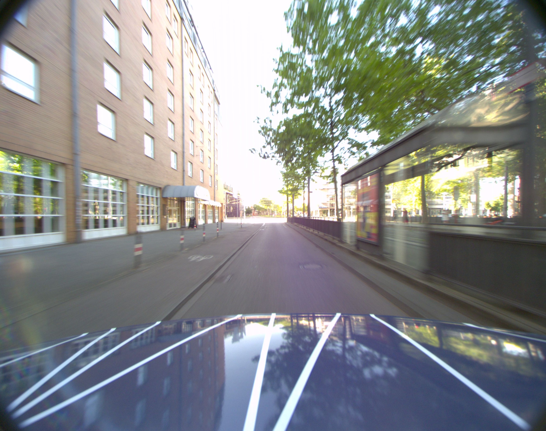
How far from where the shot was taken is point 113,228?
485 inches

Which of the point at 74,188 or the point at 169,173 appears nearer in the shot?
the point at 74,188

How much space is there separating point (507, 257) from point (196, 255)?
321 inches

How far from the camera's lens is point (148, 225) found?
1700 cm

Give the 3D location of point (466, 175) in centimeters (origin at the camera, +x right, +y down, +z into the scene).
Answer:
(3307, -719, 3301)

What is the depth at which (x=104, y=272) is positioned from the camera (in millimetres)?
5349

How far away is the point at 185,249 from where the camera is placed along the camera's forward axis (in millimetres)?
9119

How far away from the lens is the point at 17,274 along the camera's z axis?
5.03 m

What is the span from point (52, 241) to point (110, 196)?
3.96 metres

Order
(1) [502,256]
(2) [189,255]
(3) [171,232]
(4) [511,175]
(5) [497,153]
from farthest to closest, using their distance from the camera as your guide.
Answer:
(4) [511,175] → (3) [171,232] → (2) [189,255] → (5) [497,153] → (1) [502,256]

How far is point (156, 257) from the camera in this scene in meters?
7.33

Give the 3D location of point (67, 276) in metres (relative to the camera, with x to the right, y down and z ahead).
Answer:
(-5.40, 1.54, 5.00)

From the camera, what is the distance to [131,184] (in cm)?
1309

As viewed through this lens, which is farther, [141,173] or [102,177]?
[141,173]

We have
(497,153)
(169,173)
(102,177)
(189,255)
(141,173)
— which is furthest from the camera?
(169,173)

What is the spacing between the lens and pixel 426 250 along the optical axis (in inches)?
122

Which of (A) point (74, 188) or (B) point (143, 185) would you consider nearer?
(A) point (74, 188)

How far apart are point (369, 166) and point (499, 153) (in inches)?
88.9

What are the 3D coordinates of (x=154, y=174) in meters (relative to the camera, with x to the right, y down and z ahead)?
(-9.73, -3.48, 15.58)

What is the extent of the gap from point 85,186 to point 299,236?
1242 cm

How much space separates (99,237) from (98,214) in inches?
50.7

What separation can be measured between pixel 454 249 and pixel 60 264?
396 inches

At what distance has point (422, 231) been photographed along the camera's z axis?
49.7ft
